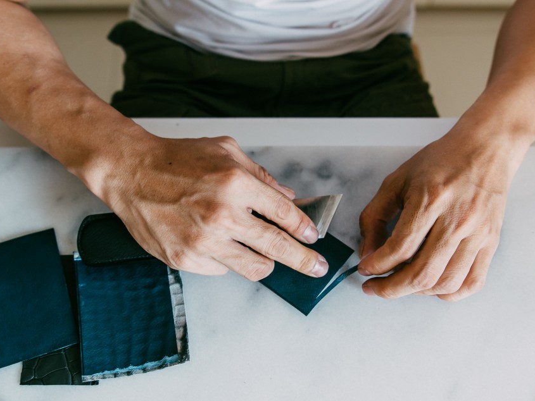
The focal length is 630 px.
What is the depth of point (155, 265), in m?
0.442
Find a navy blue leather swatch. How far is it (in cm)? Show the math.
Position in the image: (25, 298)
Edge pixels: (19, 237), (30, 357)
Size in pixels = sqrt((30 - 19)^2 + (357 - 237)^2) = 121 px
Physical size ≈ 8.3 cm
Depth = focal length * physical size / size in pixels = 630 * 8.3 / 121 = 43.2 cm
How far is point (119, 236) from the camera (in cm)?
44.3
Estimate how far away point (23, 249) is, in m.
0.448
